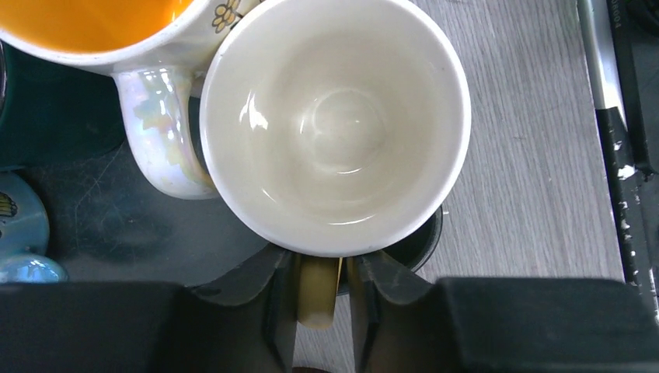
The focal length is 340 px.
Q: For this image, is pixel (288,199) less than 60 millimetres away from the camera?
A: No
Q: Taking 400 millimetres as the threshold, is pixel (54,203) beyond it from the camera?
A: No
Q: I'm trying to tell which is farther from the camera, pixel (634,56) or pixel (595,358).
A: pixel (634,56)
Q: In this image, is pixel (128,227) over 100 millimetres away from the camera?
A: Yes
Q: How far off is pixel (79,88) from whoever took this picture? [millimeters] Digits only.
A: 155
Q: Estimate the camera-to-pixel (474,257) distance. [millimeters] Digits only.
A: 207
